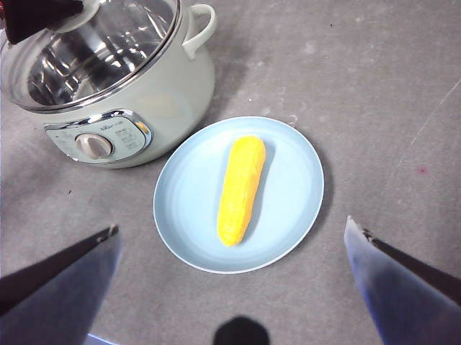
Q: What's the actual width across the plate at (189,183), in centimetres? Roughly is fine. Spell it out.
A: Twenty centimetres.
Q: The corn at (247,157): how wide, in centimetres? Roughly is fine. Spell it out.
A: Four centimetres.
Q: Sanity check: how long is the corn at (247,157) really, in centimetres? Roughly is fine. Spell it out.
A: Thirteen centimetres.
Q: Does the knob at (94,145) measure less than 2 centimetres from side to side?
A: No.
